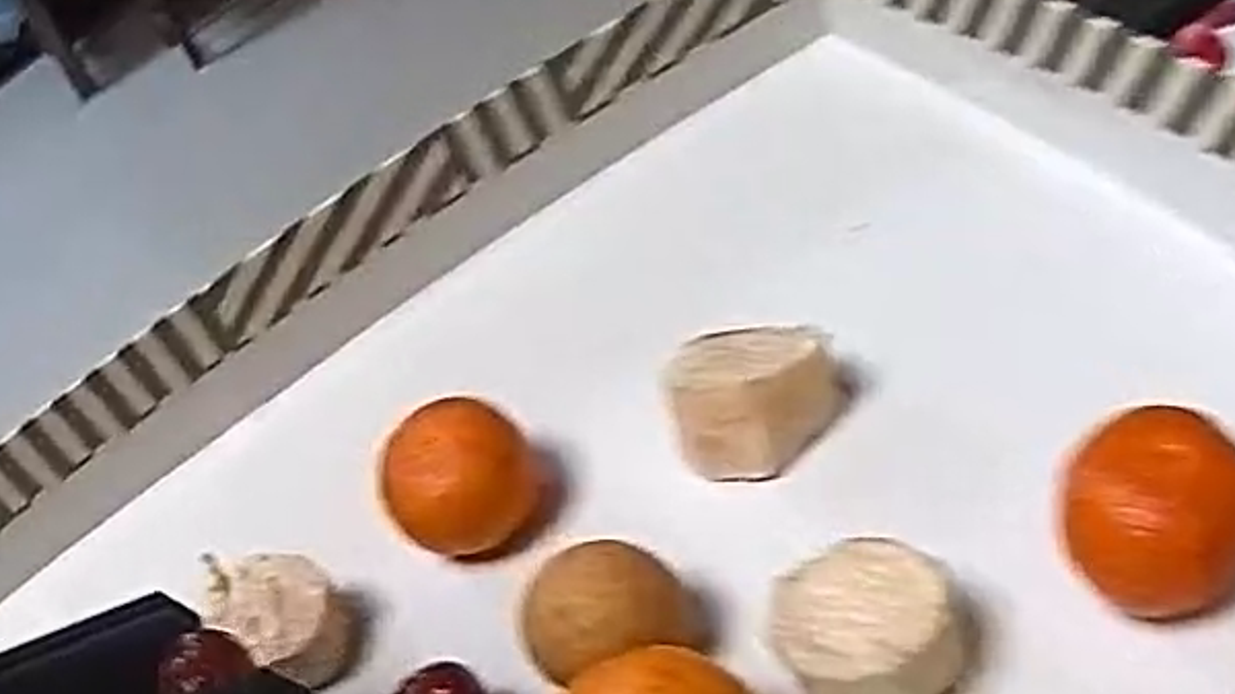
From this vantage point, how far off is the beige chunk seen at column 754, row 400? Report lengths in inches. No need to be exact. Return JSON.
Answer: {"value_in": 9}
